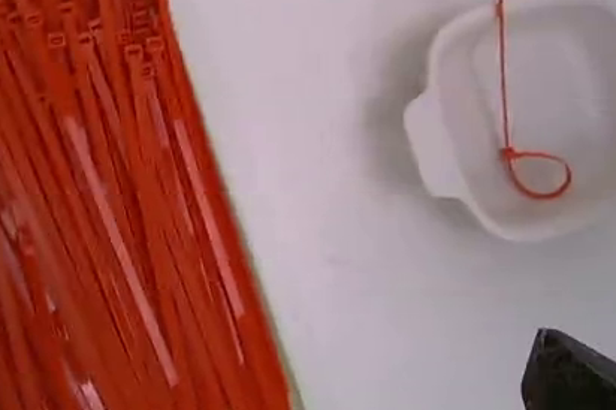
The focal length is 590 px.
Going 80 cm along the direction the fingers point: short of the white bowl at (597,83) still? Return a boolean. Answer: False
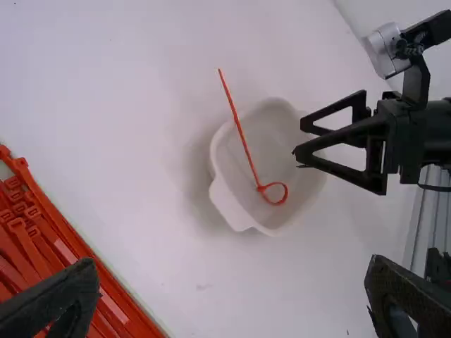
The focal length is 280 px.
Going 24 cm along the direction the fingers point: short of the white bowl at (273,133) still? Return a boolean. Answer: True
